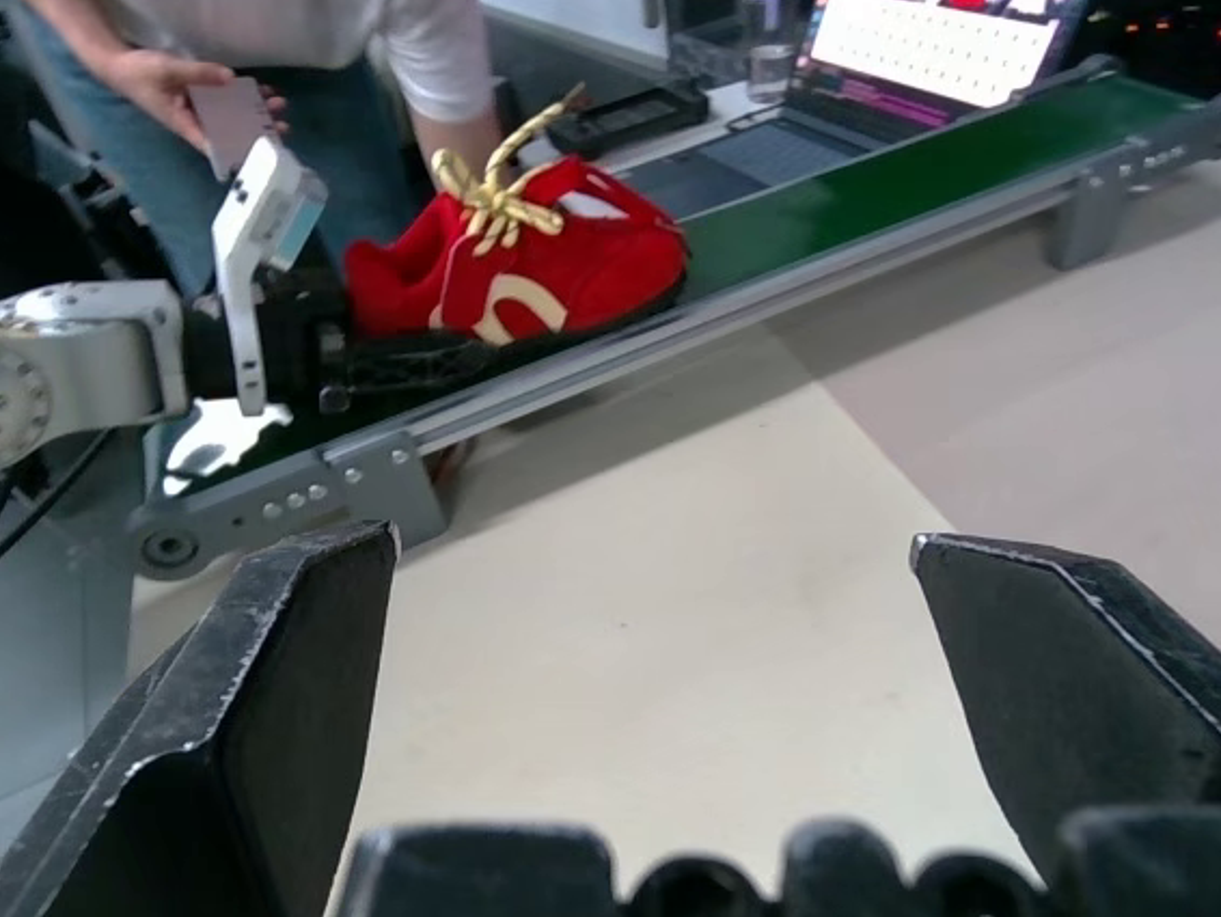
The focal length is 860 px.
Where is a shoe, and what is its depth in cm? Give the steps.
Location: (501, 268)
Edges: (355, 311), (636, 196)
Size in the image = √((636 − 355)² + (311 − 196)²) = 304 px
Physical size ≈ 15.3 cm
Depth = focal length × physical size ÷ size in the image = 860 × 15.3 ÷ 304 = 43.3 cm
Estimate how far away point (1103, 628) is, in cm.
7.1
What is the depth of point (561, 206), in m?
0.418
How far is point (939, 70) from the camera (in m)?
0.693
